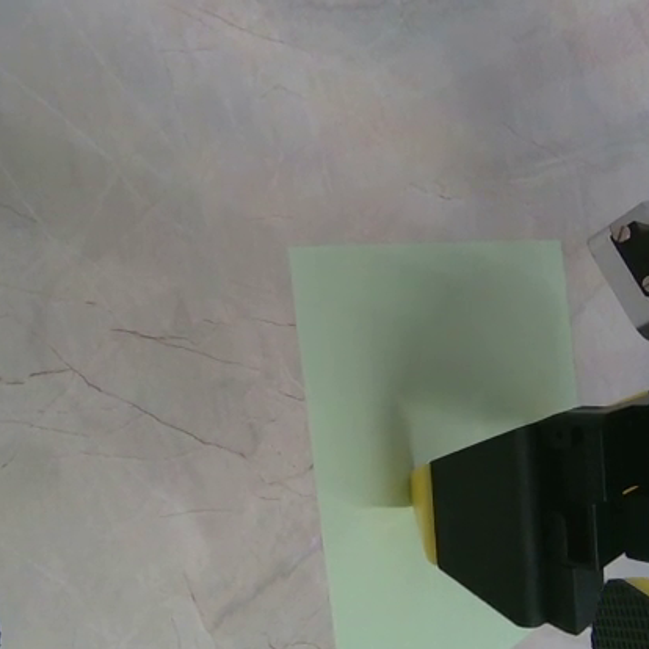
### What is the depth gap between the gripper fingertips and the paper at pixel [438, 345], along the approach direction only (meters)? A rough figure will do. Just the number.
0.16

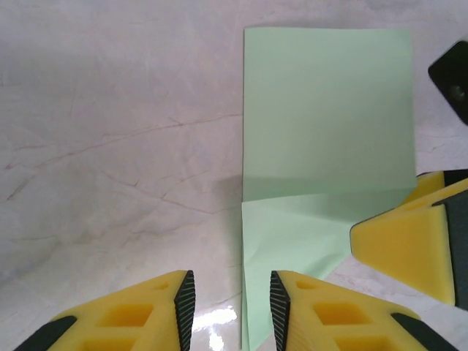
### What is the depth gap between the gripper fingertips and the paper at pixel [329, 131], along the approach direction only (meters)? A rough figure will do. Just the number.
0.13

